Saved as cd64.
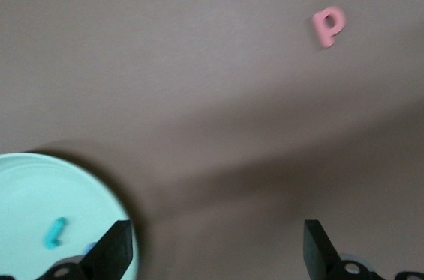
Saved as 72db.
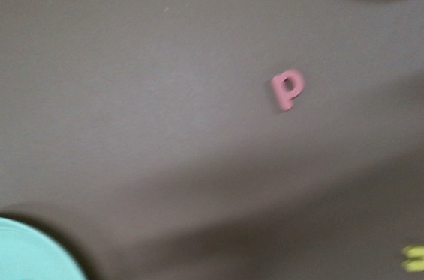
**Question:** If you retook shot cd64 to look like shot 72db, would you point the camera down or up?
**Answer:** up

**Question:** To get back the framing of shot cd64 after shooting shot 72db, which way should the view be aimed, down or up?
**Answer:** down

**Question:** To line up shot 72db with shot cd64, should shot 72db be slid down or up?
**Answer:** up

